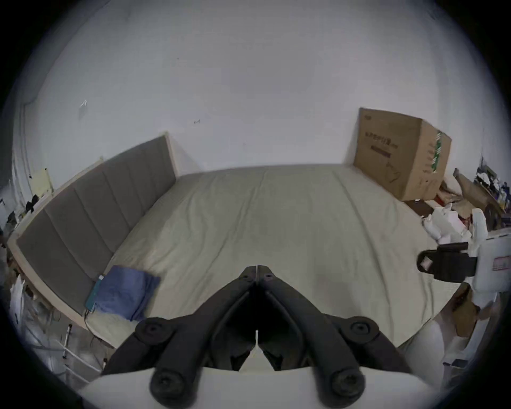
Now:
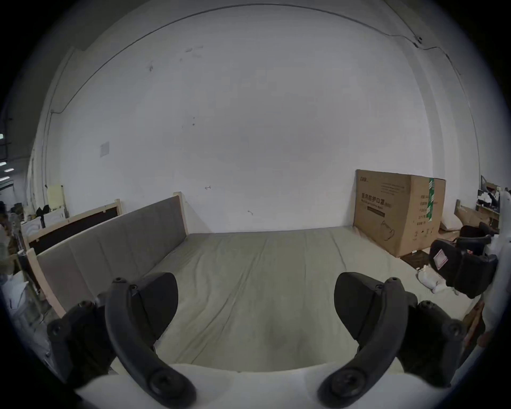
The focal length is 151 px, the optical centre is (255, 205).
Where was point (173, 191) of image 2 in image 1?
[158, 131]
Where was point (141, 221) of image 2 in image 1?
[124, 165]
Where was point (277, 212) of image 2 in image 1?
[274, 145]
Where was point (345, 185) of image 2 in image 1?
[348, 121]
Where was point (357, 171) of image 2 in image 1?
[361, 109]
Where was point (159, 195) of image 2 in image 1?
[144, 140]
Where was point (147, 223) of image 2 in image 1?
[131, 167]
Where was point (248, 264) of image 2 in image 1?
[247, 198]
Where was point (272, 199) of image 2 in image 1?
[268, 130]
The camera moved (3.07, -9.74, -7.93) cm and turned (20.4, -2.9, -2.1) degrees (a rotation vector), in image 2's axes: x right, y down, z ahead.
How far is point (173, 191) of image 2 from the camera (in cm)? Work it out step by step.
Same point in image 1: (158, 131)
Lens distortion: too large to triangulate
Estimated depth ≈ 119.4 cm
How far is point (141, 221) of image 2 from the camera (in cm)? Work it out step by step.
Same point in image 1: (124, 165)
Lens distortion: too large to triangulate
Estimated depth ≈ 69.9 cm
